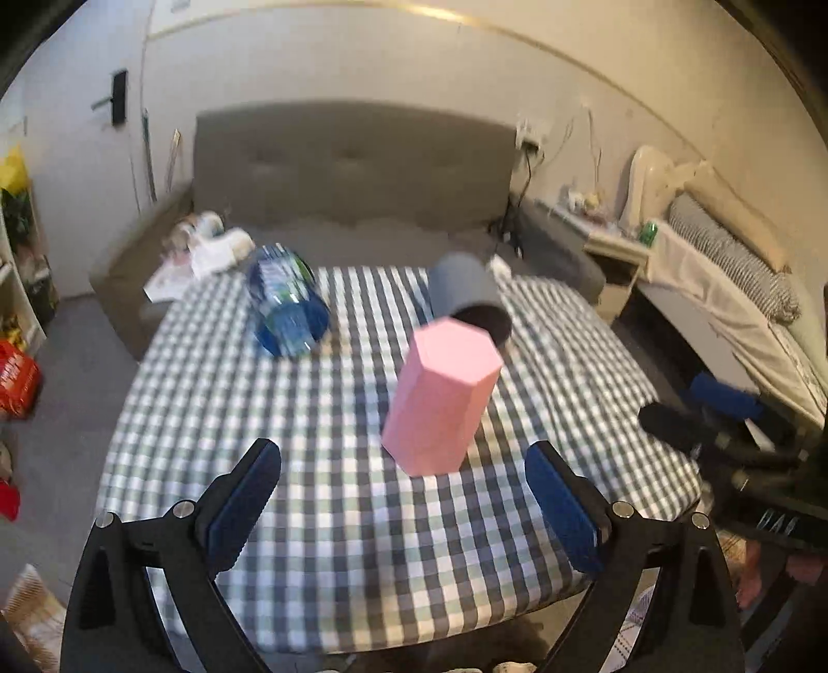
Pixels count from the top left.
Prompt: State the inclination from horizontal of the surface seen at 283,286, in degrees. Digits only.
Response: 5

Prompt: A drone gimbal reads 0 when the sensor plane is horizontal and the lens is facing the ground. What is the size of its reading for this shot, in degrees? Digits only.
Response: 50

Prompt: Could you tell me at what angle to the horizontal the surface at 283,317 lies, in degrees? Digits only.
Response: 74

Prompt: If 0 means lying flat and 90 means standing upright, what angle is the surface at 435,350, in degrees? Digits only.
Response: 1

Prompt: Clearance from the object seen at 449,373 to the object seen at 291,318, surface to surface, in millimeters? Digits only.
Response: 109

